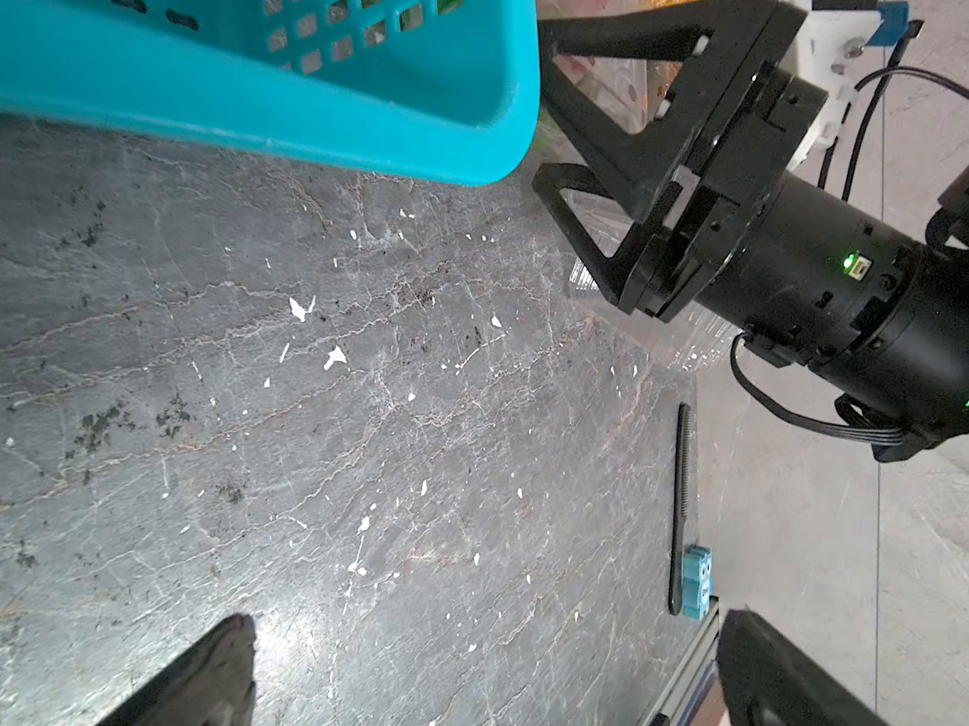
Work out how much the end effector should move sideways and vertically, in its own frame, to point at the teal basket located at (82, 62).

5.2 cm to the left, 9.4 cm up

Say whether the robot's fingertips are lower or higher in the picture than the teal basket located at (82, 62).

Lower

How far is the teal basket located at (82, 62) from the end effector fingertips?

Roughly 10.8 cm

